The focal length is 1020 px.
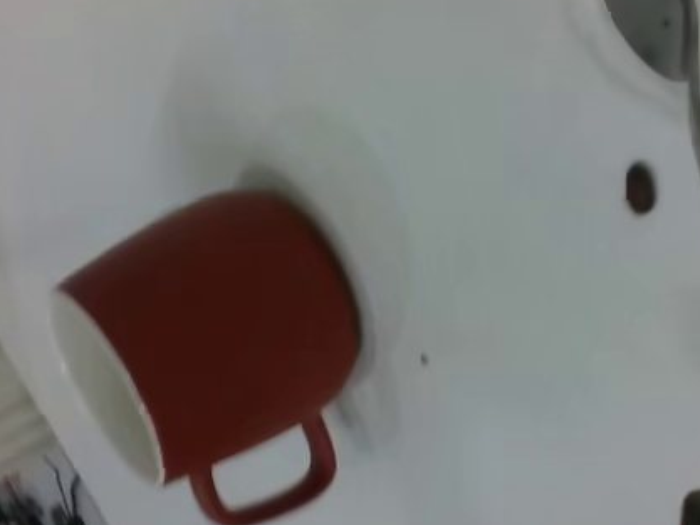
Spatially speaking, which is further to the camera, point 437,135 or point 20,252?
point 20,252

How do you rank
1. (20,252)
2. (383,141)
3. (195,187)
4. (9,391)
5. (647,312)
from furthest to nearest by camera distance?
1. (9,391)
2. (20,252)
3. (195,187)
4. (383,141)
5. (647,312)

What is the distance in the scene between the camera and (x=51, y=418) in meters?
0.955

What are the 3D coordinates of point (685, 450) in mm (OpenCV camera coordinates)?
(89, 50, 267)

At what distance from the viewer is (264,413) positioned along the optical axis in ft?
1.176

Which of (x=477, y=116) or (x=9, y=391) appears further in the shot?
(x=9, y=391)

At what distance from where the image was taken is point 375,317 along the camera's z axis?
373 mm

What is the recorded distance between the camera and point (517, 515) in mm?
352

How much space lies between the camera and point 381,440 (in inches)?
16.23

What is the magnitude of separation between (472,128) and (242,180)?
151mm

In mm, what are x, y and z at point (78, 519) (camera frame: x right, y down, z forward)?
(-420, 399, 1598)

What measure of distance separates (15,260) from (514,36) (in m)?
0.608

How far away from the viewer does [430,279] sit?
1.092ft

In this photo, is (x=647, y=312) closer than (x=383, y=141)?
Yes

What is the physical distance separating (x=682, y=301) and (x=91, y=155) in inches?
14.77

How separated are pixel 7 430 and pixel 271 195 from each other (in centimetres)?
72.0

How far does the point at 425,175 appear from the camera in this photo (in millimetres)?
311

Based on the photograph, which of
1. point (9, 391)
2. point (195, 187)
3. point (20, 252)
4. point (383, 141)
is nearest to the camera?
point (383, 141)

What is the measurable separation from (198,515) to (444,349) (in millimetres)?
386

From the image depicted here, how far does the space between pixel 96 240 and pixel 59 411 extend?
0.358 m

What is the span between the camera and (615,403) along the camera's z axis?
0.928 ft

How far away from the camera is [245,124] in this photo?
0.391 m

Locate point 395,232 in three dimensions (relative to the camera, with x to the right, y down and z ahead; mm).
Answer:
(15, -10, 338)
